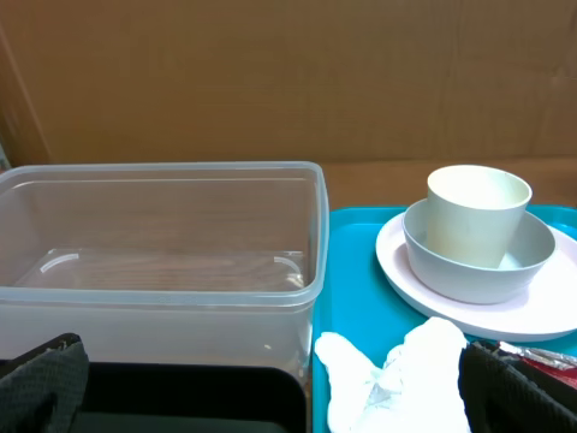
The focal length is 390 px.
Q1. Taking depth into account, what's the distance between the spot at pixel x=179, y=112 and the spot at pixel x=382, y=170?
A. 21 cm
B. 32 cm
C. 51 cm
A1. B

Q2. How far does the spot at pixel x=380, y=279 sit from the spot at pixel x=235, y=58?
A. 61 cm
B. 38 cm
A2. B

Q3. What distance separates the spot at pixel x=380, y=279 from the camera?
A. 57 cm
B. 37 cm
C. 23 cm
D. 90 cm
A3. B

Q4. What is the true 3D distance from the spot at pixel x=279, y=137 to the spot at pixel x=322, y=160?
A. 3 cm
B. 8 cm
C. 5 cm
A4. B

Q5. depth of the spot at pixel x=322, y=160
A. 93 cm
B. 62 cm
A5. B

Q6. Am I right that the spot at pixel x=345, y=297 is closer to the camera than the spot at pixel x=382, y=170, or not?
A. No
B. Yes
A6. B

